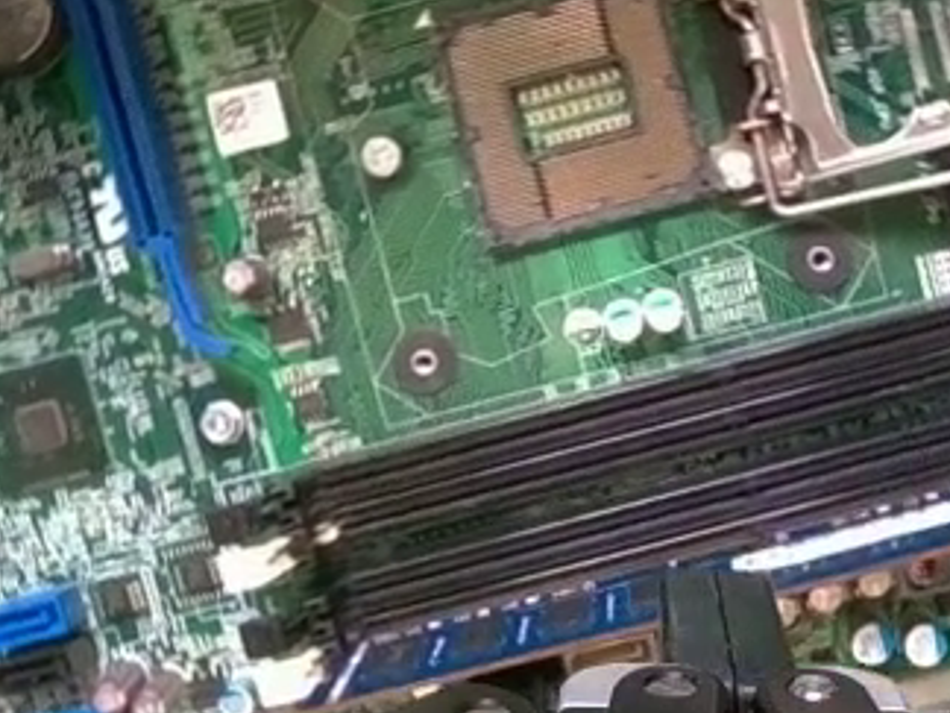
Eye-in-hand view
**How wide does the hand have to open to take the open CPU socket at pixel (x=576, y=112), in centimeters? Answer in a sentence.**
Edge to edge, the open CPU socket at pixel (x=576, y=112) spans 4.0 centimeters.

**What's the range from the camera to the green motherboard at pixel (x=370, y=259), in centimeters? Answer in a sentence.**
The green motherboard at pixel (x=370, y=259) appears at a camera distance of 21.1 centimeters.

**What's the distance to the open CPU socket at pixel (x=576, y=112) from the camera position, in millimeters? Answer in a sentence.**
The camera sees the open CPU socket at pixel (x=576, y=112) at a depth of 209 millimeters.

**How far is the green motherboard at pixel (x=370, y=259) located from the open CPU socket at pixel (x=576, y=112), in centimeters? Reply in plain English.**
Straight-line distance, the green motherboard at pixel (x=370, y=259) to the open CPU socket at pixel (x=576, y=112): 4.6 centimeters.

